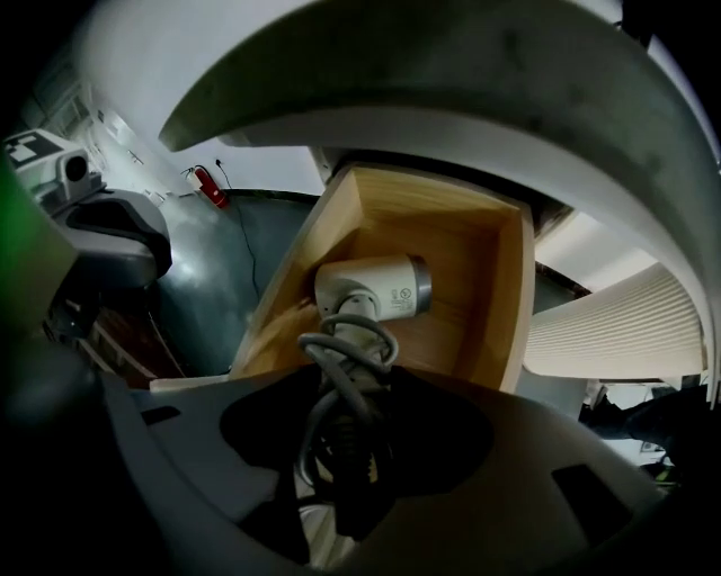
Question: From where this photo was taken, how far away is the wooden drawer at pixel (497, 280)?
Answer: About 16.4 cm from the camera.

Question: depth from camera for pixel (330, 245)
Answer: It's about 19.8 cm away.

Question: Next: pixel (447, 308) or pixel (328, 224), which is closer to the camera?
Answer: Pretty sure it's pixel (328, 224).

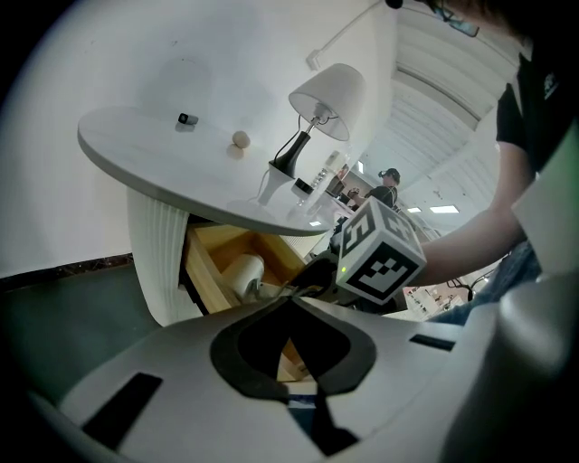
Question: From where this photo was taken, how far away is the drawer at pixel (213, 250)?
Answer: About 28.4 cm from the camera.

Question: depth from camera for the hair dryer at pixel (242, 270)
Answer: It's about 23.9 cm away.

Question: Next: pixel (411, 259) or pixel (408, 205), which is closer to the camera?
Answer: Pretty sure it's pixel (411, 259).

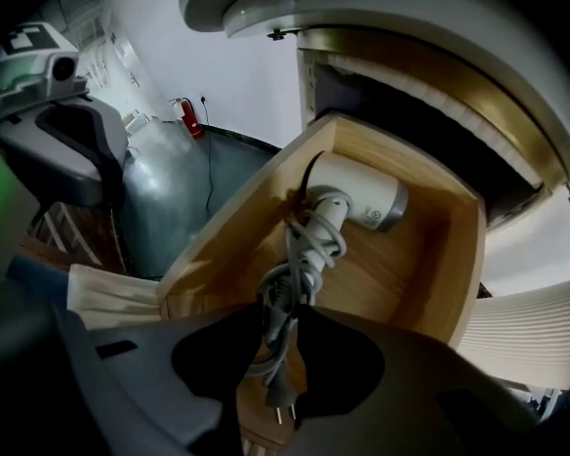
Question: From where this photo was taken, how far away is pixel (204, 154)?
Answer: About 135.8 cm from the camera.

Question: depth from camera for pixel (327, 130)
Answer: It's about 15.8 cm away.

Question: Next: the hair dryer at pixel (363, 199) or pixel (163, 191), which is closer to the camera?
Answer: Pretty sure it's the hair dryer at pixel (363, 199).

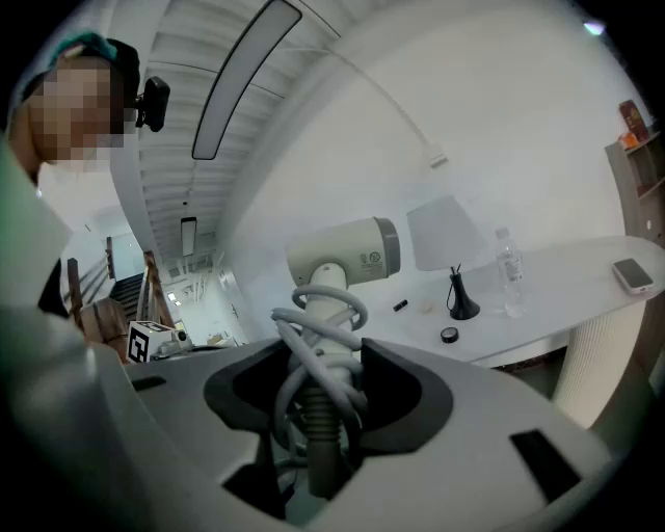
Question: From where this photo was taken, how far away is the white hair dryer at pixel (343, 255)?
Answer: About 15.5 cm from the camera.

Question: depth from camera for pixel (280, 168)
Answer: It's about 126.9 cm away.

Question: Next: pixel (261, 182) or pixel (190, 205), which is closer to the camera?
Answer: Pretty sure it's pixel (261, 182).

